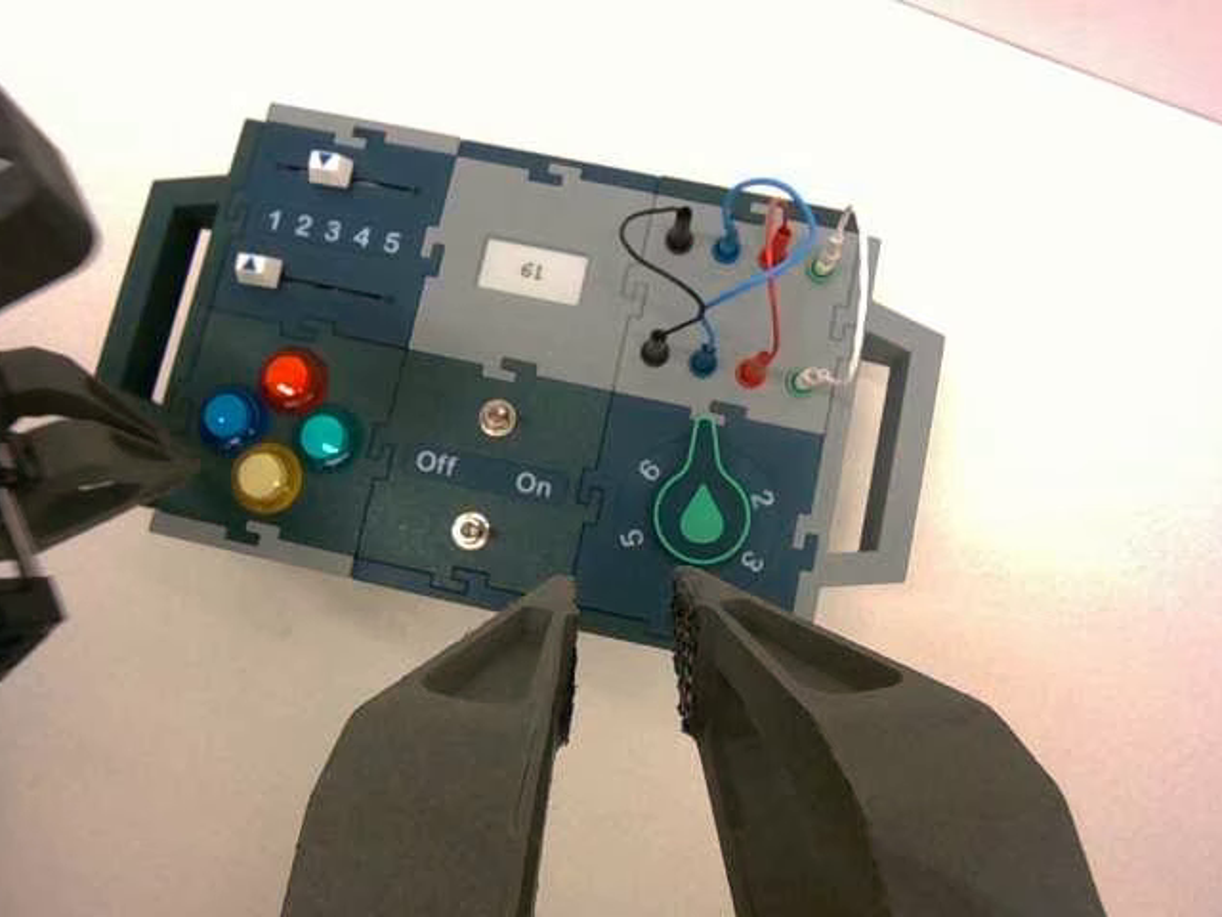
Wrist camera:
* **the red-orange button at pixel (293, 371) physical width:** 2.9 cm
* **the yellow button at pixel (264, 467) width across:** 3.0 cm
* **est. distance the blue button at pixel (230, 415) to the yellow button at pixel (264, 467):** 3.0 cm
